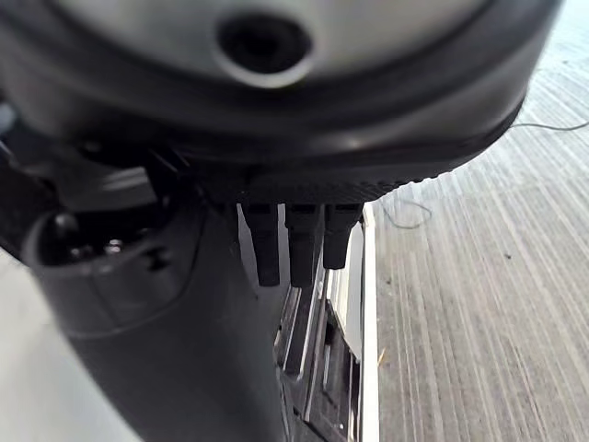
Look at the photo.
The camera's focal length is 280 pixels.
Question: How far away does point (x=410, y=136) sit from the point where this was shot? A rough figure will do. Answer in a sentence.
Answer: Measured from the camera, point (x=410, y=136) is 0.06 m away.

Question: How far away does point (x=159, y=237) sit from the point where this was shot? A rough figure will do. Answer in a sentence.
Answer: Measured from the camera, point (x=159, y=237) is 0.05 m away.

Question: How far away does point (x=250, y=89) sit from the point where this was shot? A rough figure will do. Answer in a sentence.
Answer: Measured from the camera, point (x=250, y=89) is 0.05 m away.

